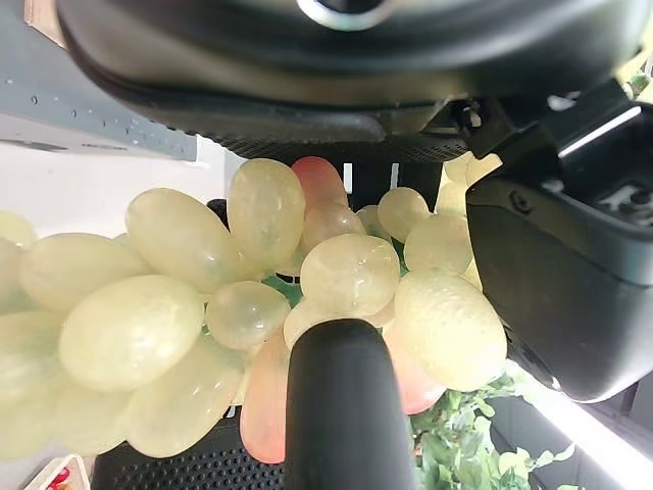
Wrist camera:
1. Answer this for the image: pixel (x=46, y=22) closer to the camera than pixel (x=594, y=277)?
no
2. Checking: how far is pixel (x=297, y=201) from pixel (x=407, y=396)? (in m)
0.063 meters
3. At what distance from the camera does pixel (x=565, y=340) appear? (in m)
0.065 meters
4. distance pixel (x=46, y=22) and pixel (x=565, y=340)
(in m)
0.672 meters
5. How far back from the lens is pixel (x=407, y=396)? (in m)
0.089 meters
